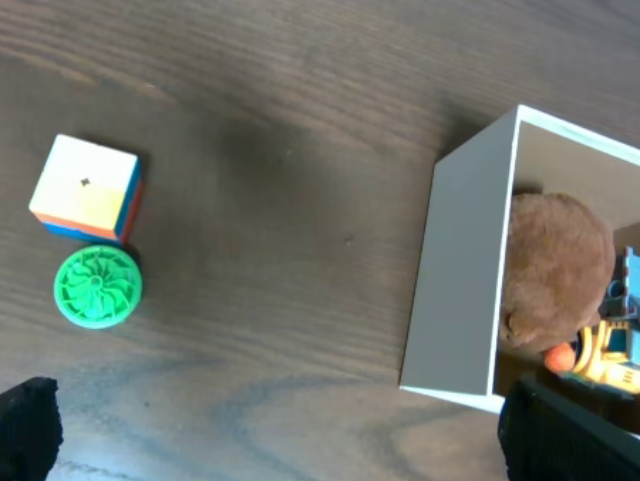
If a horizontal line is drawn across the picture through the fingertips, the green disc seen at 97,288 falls above it.
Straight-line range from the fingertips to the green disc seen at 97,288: 216 mm.
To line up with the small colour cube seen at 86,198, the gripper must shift left.
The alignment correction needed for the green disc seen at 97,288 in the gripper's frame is 108 mm left and 79 mm down.
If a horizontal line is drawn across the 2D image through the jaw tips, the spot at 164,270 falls above it.
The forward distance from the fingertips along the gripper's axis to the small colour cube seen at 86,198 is 182 mm.
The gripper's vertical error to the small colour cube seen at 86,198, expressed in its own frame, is 25 mm down.
